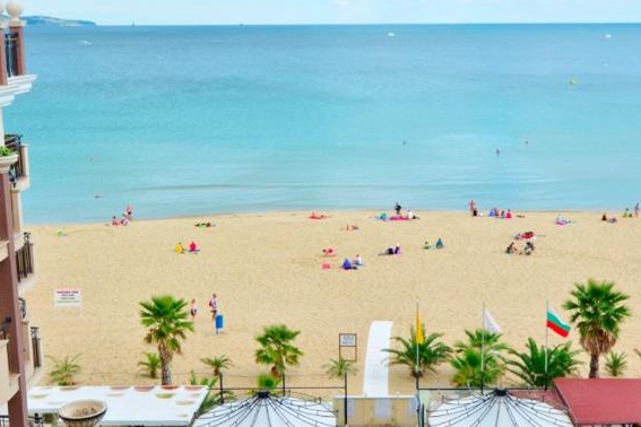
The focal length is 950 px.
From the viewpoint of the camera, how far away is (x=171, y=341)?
3454cm

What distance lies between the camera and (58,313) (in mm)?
45317

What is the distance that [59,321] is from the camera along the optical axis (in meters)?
44.0

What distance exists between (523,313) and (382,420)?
13323 millimetres

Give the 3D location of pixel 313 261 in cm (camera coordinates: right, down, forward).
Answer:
(-37, 274, 5445)

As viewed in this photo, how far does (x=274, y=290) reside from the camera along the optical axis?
48.2m

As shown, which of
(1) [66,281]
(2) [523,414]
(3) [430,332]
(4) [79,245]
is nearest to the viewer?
(2) [523,414]

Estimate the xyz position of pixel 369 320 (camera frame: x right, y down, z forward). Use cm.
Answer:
(219, 478, 4265)

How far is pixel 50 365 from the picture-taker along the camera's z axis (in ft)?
123

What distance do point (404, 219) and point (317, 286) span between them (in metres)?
20.8

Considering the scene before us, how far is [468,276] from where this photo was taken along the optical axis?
5019 cm

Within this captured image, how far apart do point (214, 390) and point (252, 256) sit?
22702 millimetres

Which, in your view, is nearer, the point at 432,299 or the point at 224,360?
the point at 224,360

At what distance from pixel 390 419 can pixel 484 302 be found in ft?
46.2

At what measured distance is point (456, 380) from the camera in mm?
33335

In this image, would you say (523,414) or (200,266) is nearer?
(523,414)

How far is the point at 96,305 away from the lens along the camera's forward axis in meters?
46.6

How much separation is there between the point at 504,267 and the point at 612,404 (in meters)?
23.2

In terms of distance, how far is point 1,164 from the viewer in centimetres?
1600

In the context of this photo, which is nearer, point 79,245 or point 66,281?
point 66,281

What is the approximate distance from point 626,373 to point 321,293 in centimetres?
1668

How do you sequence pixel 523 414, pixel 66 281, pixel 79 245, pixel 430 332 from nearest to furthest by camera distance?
1. pixel 523 414
2. pixel 430 332
3. pixel 66 281
4. pixel 79 245

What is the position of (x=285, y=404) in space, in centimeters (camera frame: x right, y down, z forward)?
(-97, 536, 2678)
